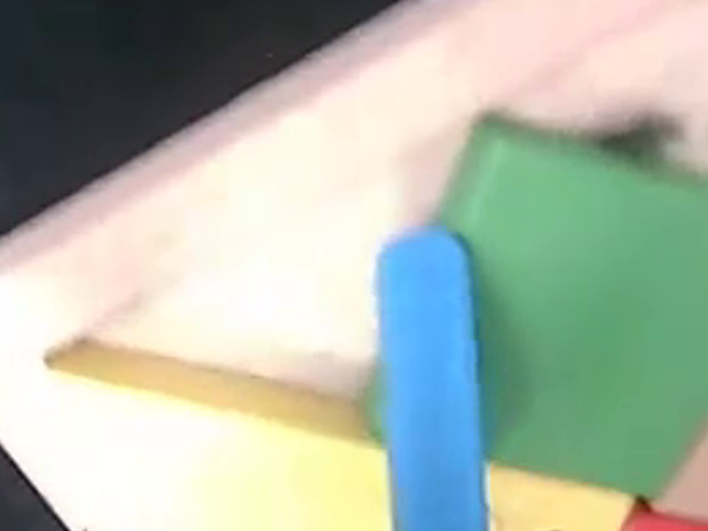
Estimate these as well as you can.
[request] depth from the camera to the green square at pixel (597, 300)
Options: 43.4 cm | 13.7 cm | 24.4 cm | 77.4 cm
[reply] 13.7 cm
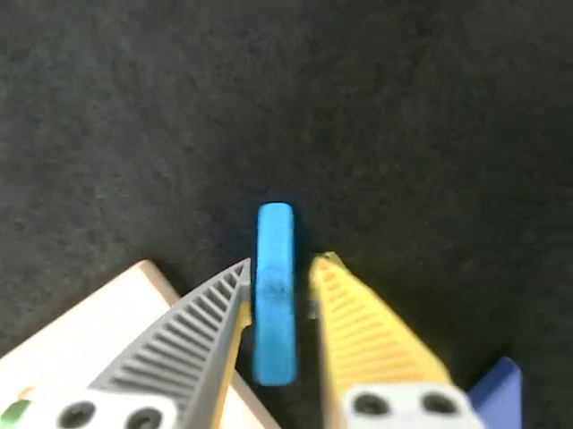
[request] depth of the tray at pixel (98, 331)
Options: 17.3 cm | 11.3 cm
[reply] 11.3 cm
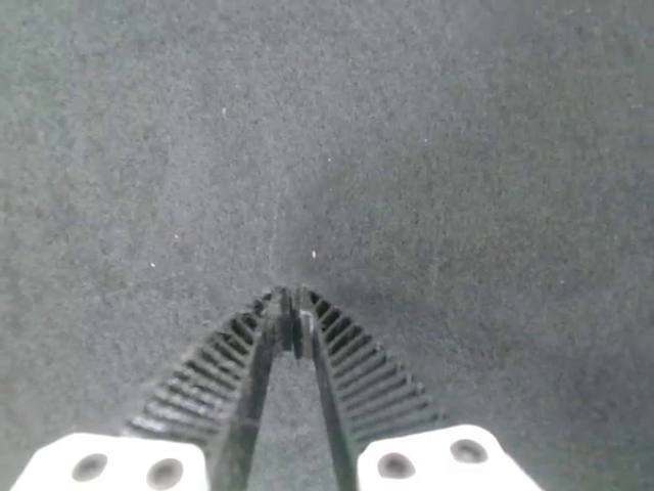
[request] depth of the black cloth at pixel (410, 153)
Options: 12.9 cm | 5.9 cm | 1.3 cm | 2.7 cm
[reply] 12.9 cm
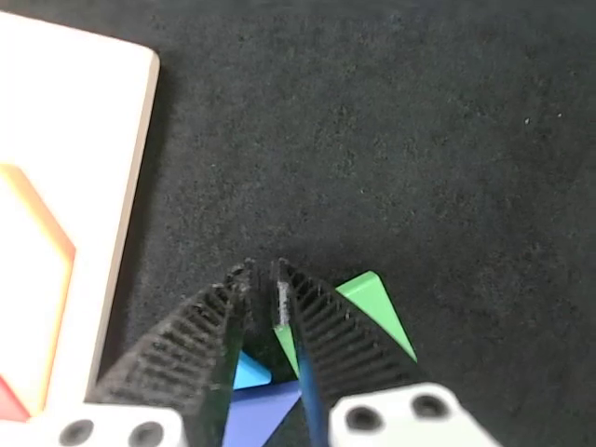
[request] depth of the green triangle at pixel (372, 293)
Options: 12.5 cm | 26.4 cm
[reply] 12.5 cm
